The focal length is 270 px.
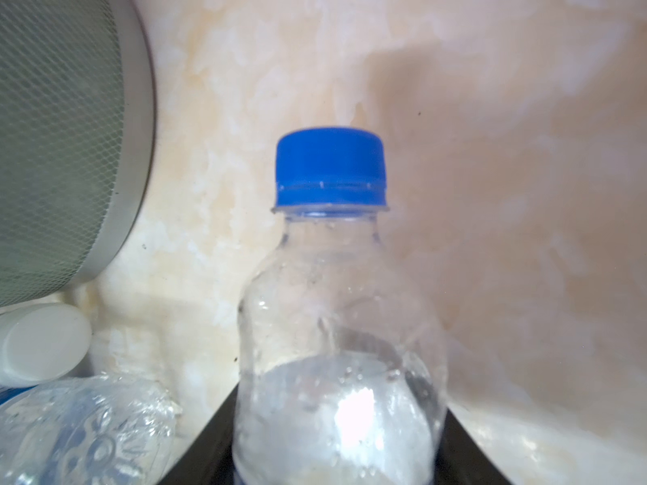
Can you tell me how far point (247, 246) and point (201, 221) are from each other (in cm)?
3.2

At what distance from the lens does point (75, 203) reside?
13.6 cm

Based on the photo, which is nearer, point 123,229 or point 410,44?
point 410,44

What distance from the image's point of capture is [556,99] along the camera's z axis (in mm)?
89

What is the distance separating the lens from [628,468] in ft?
0.297

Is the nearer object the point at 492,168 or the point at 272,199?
the point at 492,168

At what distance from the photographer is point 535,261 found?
0.311ft

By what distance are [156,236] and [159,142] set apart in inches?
1.98

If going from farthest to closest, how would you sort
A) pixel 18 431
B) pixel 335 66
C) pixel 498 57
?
pixel 18 431
pixel 335 66
pixel 498 57

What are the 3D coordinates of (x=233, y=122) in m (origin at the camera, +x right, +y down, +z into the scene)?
(-0.045, -0.057, 0.136)

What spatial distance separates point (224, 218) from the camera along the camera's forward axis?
143mm

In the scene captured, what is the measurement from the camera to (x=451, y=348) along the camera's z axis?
107mm

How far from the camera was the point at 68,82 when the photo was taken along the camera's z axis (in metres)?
0.117

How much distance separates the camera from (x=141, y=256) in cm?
16.6

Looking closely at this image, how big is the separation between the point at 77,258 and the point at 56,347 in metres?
0.046

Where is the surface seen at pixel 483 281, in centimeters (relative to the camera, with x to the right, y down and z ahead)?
(6.0, 1.3, 10.1)

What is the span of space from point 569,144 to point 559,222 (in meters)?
0.025
